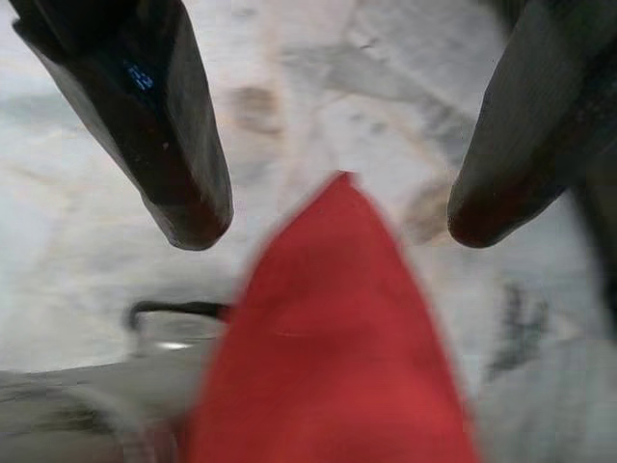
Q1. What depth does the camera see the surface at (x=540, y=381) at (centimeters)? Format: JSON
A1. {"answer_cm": 77.3}

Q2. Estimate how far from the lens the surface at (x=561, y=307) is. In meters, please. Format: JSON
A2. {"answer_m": 0.798}

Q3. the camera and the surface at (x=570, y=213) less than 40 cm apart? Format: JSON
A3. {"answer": false}

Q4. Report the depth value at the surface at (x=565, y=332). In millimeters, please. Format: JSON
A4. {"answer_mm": 794}

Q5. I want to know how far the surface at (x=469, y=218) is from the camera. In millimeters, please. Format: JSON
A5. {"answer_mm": 92}

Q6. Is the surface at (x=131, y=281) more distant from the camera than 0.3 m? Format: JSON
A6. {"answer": true}

